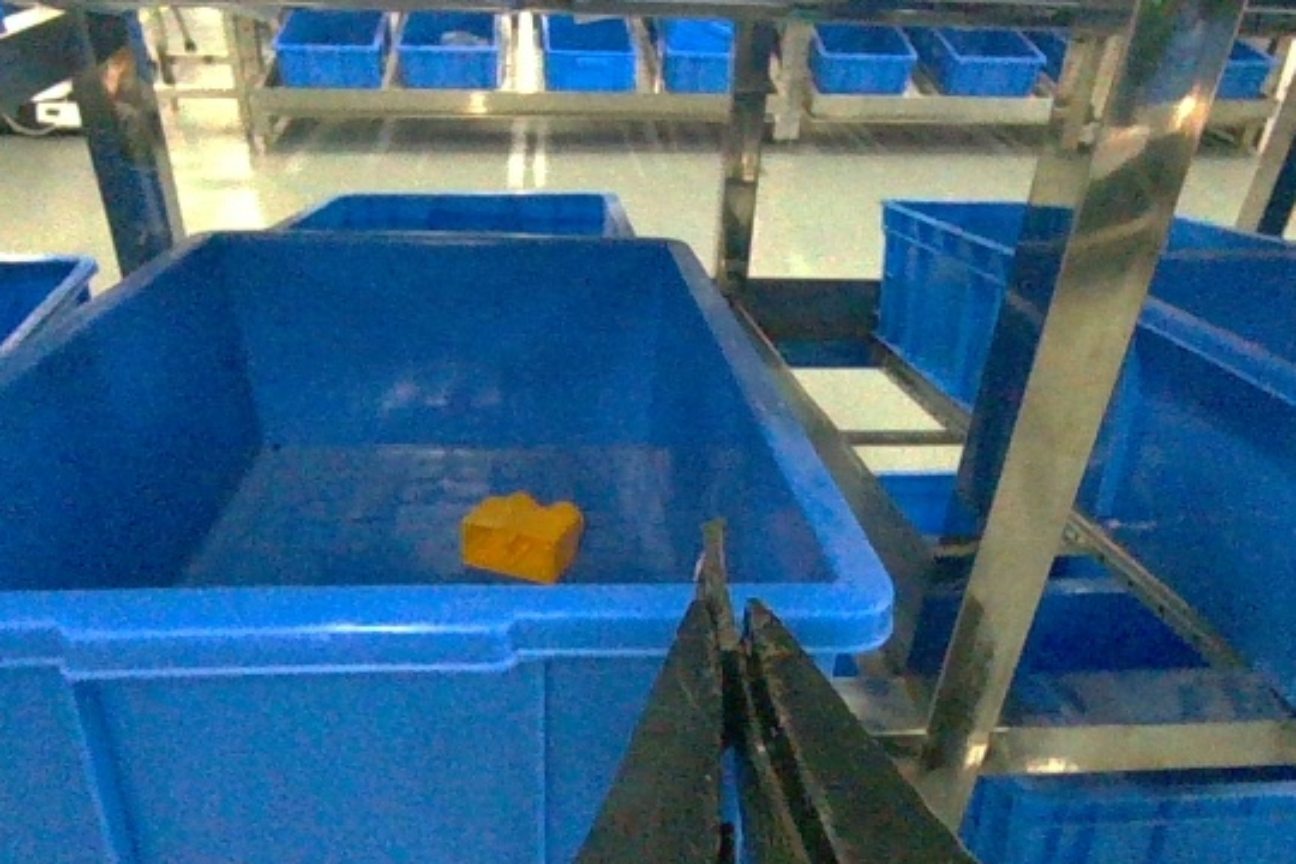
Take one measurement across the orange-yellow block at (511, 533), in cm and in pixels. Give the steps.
Actual span ≈ 7.4 cm
Endpoints: (461, 524), (578, 547)
Apparent span = √((578 − 461)² + (547 − 524)²) = 119 px
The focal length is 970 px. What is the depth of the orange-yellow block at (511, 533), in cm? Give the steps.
Depth = focal length × actual span / apparent span = 970 × 7.4 / 119 = 60.3 cm
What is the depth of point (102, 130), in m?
1.011
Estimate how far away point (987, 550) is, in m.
0.433
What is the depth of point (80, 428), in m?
0.480
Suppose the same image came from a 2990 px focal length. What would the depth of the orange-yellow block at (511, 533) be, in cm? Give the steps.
Depth = focal length × actual span / apparent span = 2990 × 7.4 / 119 = 185.9 cm
